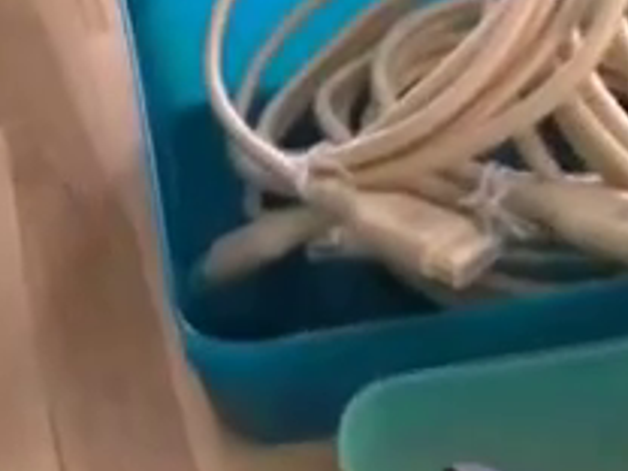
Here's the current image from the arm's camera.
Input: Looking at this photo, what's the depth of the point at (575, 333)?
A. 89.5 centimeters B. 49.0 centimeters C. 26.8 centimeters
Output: C.
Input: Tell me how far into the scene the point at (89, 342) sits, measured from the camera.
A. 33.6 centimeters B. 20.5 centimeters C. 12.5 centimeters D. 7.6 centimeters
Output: A.
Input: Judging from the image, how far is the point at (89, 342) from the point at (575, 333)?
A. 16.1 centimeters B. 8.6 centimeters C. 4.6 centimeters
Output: A.
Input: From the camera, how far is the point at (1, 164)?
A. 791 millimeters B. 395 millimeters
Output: B.
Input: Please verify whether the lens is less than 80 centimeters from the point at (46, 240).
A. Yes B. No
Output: A.
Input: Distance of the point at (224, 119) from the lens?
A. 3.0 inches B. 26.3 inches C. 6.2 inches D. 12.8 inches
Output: D.
